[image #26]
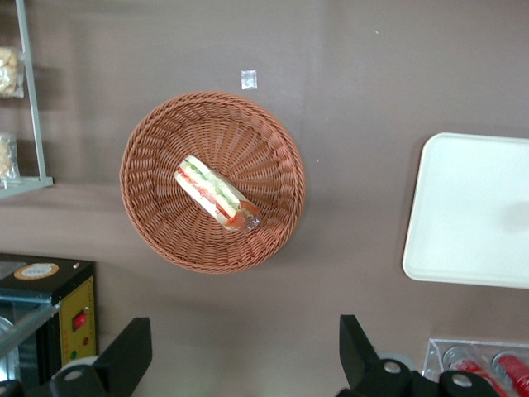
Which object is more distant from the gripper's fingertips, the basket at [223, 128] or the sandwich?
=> The basket.
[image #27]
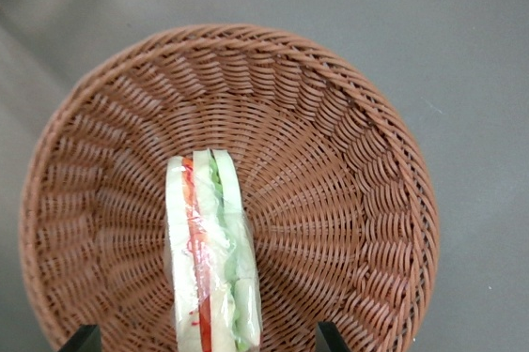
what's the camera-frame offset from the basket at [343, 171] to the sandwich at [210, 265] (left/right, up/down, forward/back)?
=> 9.9 cm left, 5.8 cm down and 7.4 cm back.
